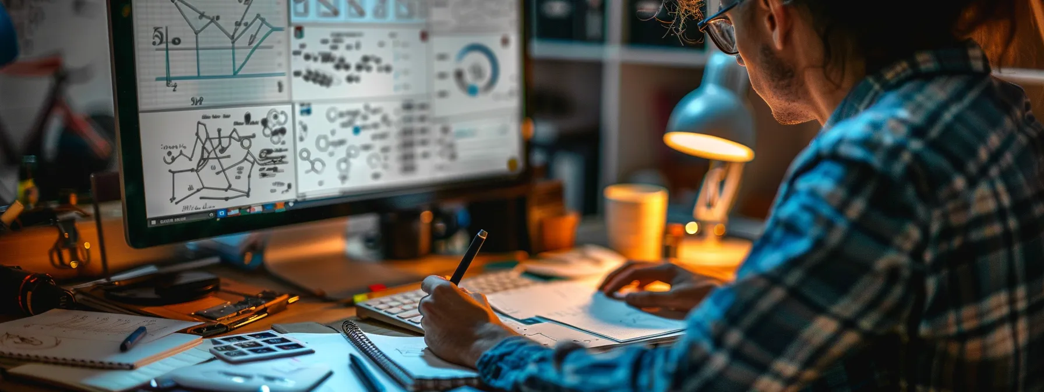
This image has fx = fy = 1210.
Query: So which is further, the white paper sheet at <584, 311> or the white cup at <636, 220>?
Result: The white cup.
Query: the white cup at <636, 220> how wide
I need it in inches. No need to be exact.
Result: About 4 inches.
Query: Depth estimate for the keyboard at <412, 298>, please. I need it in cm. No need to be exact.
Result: About 152 centimetres.
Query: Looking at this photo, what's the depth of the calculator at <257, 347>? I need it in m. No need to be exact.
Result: About 1.33 metres.
